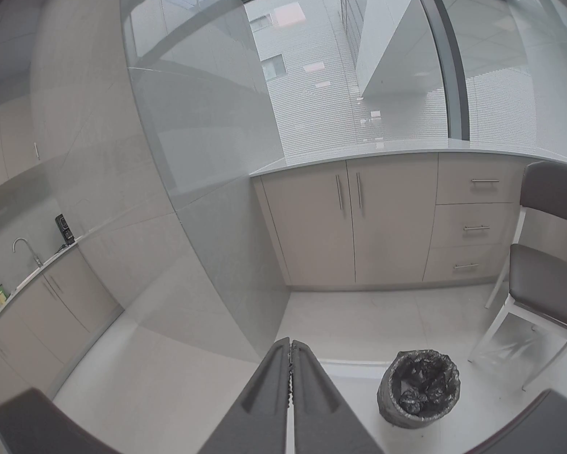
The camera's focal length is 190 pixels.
### Checking: how far is the spot at x=256, y=141 from my camera right now in centimetres?
90.9 cm

### What depth would a depth sensor at the camera report for the spot at x=373, y=303 in centimetres?
95.5 cm

### For this image, is the camera closer to the spot at x=269, y=328 or not, when compared with the spot at x=448, y=146? (Y/N)
N

### Pick the nearer of the spot at x=414, y=191 and the spot at x=197, y=159.
The spot at x=197, y=159

### If I'm looking through this camera, how far away is the spot at x=199, y=358 in centimetres?
85.8 cm

### How far does the spot at x=256, y=141 sit from the spot at x=448, y=146 in centimetres?
86.8 cm

